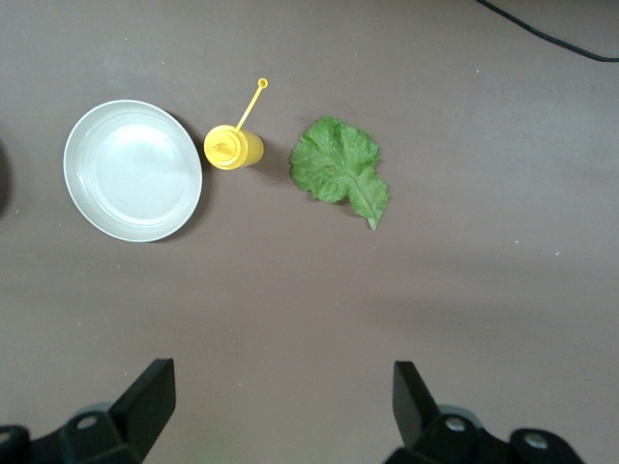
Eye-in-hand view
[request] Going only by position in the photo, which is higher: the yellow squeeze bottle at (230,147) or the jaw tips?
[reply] The yellow squeeze bottle at (230,147).
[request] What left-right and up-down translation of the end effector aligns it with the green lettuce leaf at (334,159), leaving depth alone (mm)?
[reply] Right: 45 mm and up: 121 mm.
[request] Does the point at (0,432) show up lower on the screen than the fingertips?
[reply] Yes.
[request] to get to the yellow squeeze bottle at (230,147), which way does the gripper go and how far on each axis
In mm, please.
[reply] Left: 71 mm, up: 122 mm and forward: 240 mm.
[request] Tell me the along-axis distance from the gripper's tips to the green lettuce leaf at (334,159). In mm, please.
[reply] About 373 mm.
